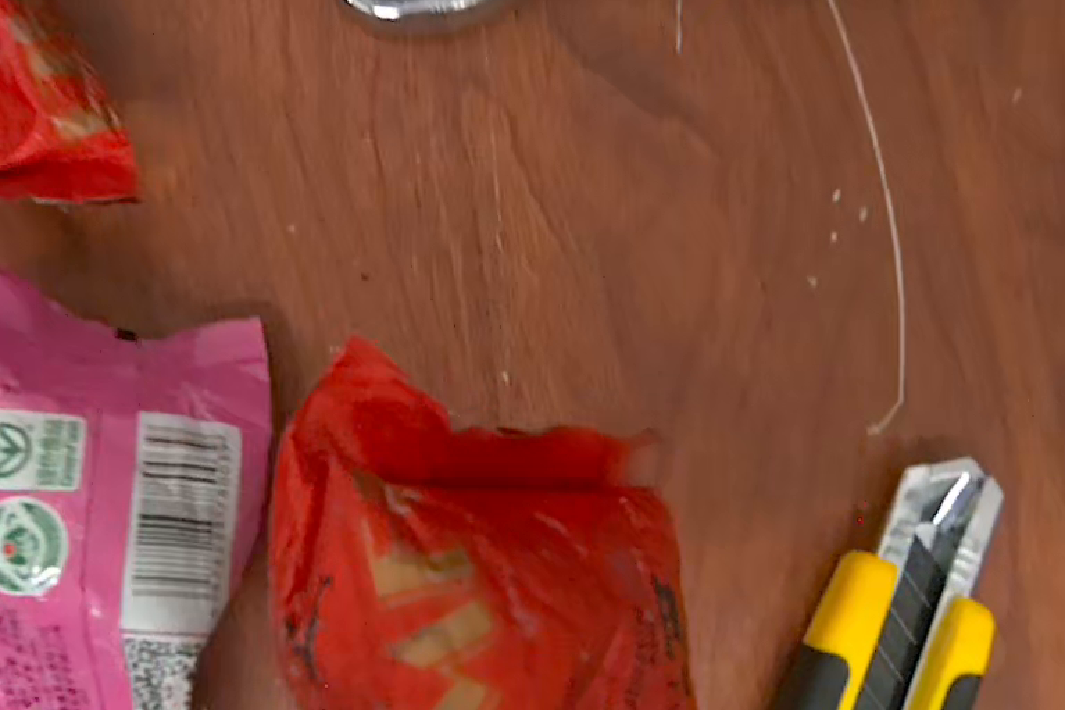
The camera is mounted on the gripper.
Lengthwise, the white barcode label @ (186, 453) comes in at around 0.03 m.
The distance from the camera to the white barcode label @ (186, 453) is 0.15 m.
